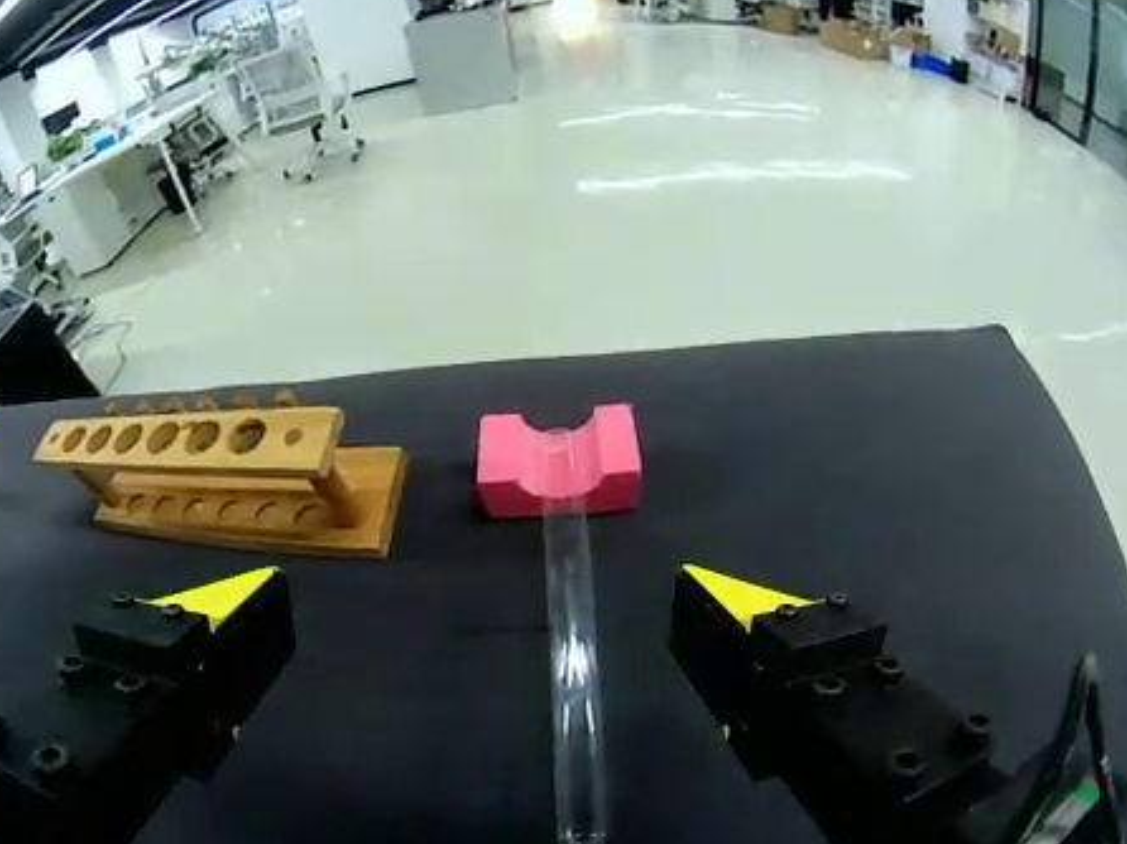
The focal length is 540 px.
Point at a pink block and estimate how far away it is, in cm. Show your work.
Position in the image: (519, 468)
Endpoints: (479, 466), (641, 456)
Span in pixels = sqrt((641 - 479)**2 + (466 - 456)**2) = 162 px
Real span ~ 7.7 cm
Distance from the camera = focal length * real span / span in pixels = 540 * 7.7 / 162 = 25.7 cm
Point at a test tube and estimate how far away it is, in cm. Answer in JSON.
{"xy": [569, 590], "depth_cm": 24.0}
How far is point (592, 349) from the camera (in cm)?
152.7
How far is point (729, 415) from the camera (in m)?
0.30
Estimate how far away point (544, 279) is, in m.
1.81
